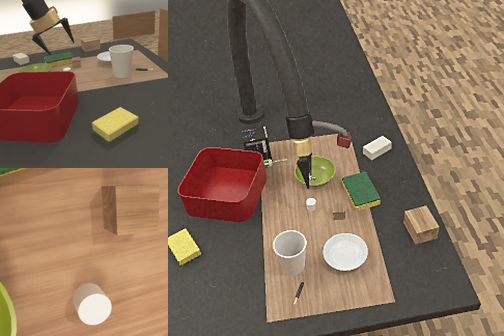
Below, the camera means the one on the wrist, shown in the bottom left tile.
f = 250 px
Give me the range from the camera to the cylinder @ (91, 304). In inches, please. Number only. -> 7.2
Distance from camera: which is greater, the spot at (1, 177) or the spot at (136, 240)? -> spot at (136, 240)
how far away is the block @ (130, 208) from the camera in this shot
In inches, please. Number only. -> 6.5
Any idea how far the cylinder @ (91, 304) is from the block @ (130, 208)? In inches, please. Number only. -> 3.0
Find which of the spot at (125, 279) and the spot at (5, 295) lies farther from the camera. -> spot at (125, 279)
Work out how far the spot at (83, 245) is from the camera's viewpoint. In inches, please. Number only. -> 7.7
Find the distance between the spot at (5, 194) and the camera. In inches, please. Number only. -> 7.0
